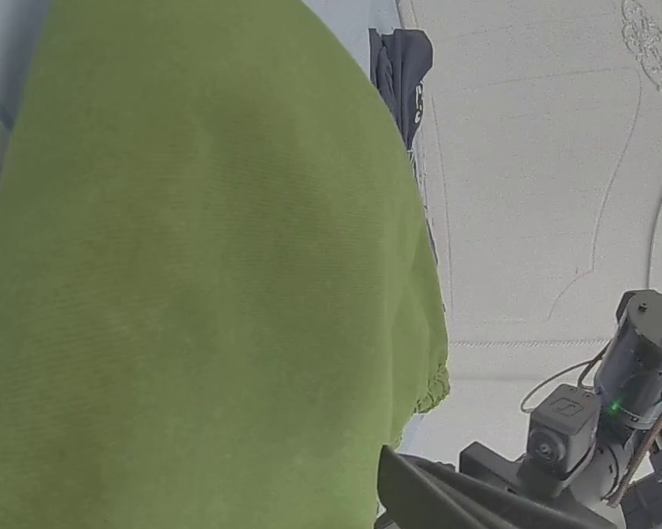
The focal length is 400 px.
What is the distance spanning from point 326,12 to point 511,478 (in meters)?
0.351

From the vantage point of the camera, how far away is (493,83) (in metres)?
0.857

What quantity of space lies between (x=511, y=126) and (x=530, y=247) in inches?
9.90

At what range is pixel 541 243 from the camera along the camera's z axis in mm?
824

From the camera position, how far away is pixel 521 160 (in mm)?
837

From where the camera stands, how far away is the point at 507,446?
32.33 inches

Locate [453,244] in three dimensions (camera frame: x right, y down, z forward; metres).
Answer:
(0.263, -0.041, 0.885)

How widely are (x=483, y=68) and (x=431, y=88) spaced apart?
12.3cm

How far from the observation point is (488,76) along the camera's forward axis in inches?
33.89

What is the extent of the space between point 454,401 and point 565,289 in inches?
12.54

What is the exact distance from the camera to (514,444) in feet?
2.677

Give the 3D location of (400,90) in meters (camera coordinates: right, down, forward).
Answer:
(0.102, -0.229, 0.530)

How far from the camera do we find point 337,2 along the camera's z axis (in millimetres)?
351

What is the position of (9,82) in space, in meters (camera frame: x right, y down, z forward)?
(-0.062, -0.038, 0.059)

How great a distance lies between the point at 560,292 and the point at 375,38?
61.3 centimetres

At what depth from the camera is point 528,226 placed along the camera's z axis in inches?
32.81

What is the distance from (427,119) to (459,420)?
0.651 metres

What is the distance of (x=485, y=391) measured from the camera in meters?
0.847
